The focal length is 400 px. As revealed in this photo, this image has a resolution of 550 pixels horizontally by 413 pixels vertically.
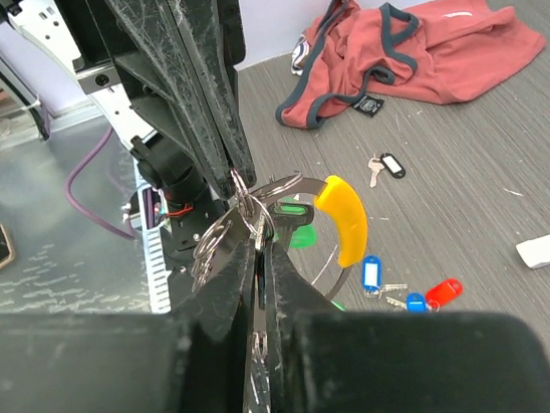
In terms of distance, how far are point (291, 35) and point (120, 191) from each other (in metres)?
0.454

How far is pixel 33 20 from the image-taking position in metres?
0.421

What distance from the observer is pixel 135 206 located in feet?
2.036

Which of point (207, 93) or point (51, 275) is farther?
point (51, 275)

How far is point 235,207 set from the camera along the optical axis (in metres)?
0.144

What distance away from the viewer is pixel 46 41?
42.9 centimetres

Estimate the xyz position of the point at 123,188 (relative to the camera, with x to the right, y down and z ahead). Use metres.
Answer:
(-0.250, -0.030, 0.644)

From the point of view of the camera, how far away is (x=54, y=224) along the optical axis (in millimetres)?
628

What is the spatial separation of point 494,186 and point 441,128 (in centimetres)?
12.1

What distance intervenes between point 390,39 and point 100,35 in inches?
24.70

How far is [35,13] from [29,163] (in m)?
0.376

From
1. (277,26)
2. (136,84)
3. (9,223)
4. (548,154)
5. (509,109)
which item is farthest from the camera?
(277,26)

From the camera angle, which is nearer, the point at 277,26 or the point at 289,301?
the point at 289,301

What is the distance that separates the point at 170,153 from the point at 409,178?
334mm

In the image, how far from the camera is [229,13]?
0.555 ft

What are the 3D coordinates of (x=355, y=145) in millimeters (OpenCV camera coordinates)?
(125, -95, 613)

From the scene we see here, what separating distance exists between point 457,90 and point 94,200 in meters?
0.606

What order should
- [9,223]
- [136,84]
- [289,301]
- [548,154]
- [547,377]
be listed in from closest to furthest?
[547,377] → [289,301] → [136,84] → [548,154] → [9,223]

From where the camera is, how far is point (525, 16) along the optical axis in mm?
700

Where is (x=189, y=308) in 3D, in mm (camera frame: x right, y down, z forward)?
(-18, 21, 82)

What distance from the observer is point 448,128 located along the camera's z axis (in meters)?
0.601

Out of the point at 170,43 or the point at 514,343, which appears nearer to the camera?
the point at 514,343

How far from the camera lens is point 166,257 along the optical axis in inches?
22.11
